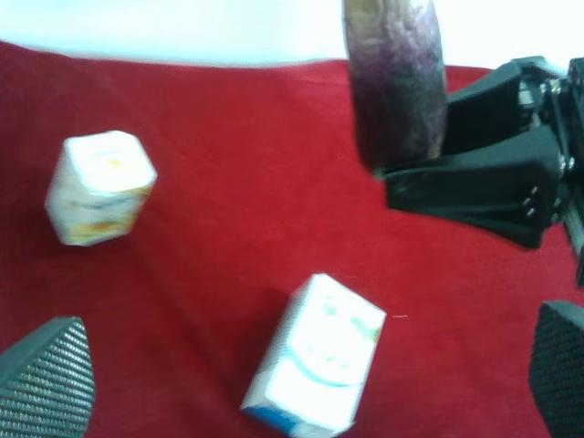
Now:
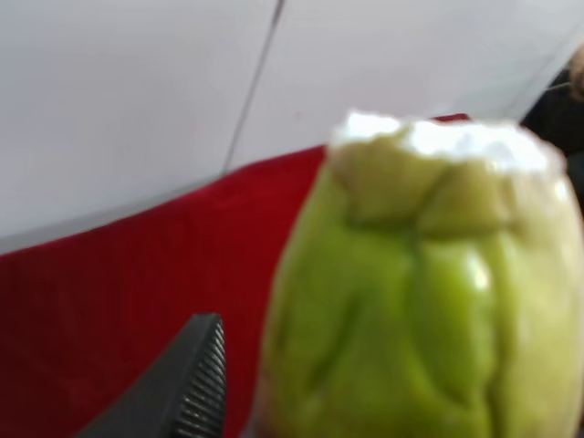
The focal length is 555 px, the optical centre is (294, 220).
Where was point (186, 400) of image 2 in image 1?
on the gripper
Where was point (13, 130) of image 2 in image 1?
out of view
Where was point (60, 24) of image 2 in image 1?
out of view
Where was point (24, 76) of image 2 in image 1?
out of view
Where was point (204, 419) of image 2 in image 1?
on the gripper
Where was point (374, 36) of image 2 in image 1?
out of view
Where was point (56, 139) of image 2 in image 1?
out of view
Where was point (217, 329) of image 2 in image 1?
on the gripper
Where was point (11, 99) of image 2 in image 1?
out of view
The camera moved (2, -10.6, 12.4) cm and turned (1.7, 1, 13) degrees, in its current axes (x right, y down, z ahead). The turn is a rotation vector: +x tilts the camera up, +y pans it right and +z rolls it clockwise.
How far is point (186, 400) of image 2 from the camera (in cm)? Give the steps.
Same point in image 1: it moves with the camera, so can't triangulate
Estimated depth ≈ 8.2 cm
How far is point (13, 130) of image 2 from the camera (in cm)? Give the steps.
Same point in image 1: out of view, so can't triangulate
Estimated depth ≈ 31.5 cm
